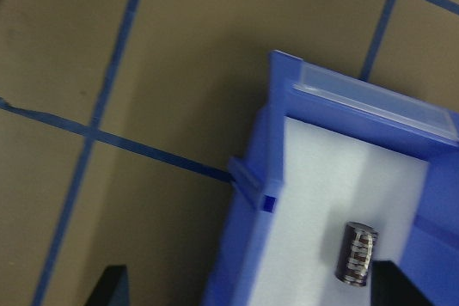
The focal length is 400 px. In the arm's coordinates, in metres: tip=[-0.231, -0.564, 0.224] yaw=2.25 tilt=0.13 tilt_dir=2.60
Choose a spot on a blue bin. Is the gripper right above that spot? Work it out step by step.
Blue bin: pixel (447, 253)
Where the gripper would land: (201, 172)
Offset right in the picture ≈ 0.213 m
Offset up in the picture ≈ -0.068 m
Picture right, in the arm's axes = (cos(yaw), sin(yaw)) = (cos(2.25), sin(2.25)) = (-0.628, 0.778)
Picture up, in the arm's axes = (-sin(yaw), cos(yaw)) = (-0.778, -0.628)
Move = offset right * picture right + offset up * picture up = 0.213 * (-0.628, 0.778) + (-0.068) * (-0.778, -0.628) = (-0.081, 0.208) m
Goal = tip + move = (-0.231, -0.564) + (-0.081, 0.208) = (-0.312, -0.356) m
Distance to move = sqrt((-0.081)^2 + 0.208^2) = 0.223 m
Lined up (within 0.02 m)? 0.223 >= 0.02, so no
